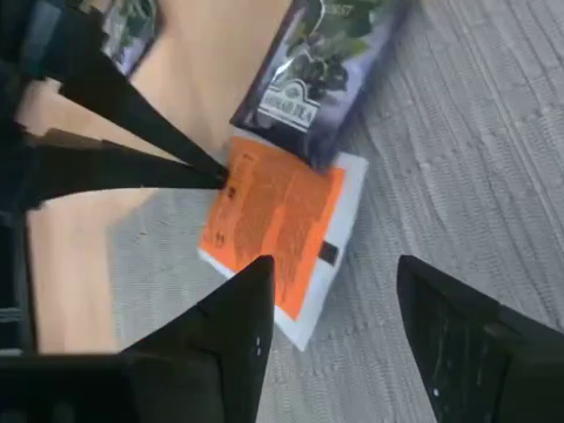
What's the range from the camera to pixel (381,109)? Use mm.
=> 130 mm
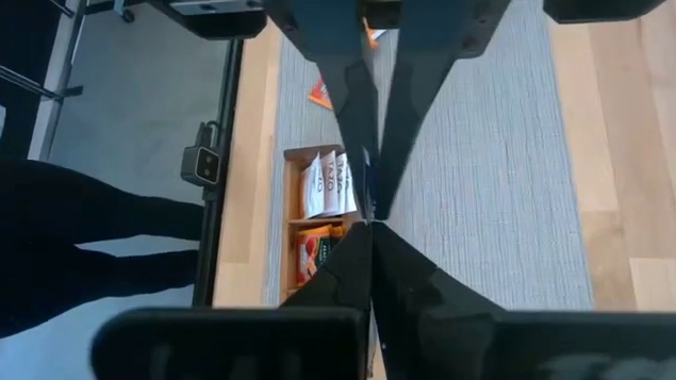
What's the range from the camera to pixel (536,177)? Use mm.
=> 382 mm
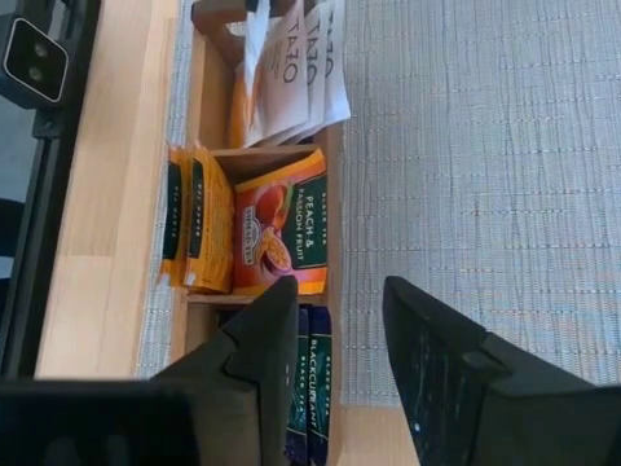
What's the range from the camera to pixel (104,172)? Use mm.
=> 289 mm
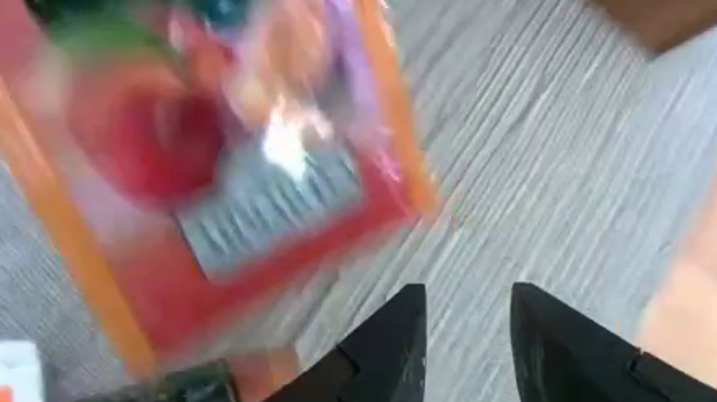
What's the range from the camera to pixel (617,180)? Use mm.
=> 168 mm
